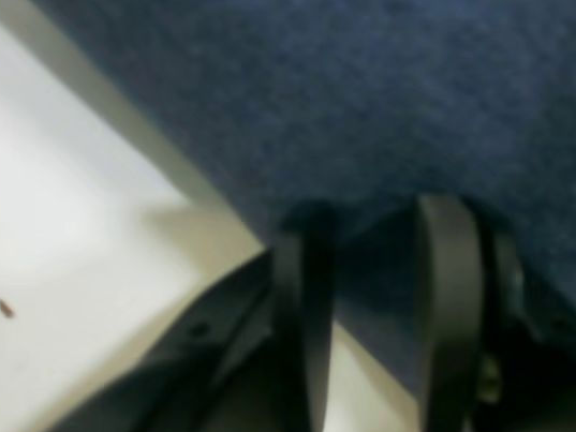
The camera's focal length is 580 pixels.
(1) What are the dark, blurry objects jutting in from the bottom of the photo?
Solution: Gripper fingers
(2) At what distance from the camera does the spot seen at x=508, y=62 appear? Answer in m. Number only.
Solution: 0.118
(3) How far is the surface at x=174, y=16 from me, looking through this camera? Answer in m. Number only.
Solution: 0.115
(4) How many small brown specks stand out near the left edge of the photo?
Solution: There is one small brown speck.
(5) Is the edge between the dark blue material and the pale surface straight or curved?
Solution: The edge is roughly straight.
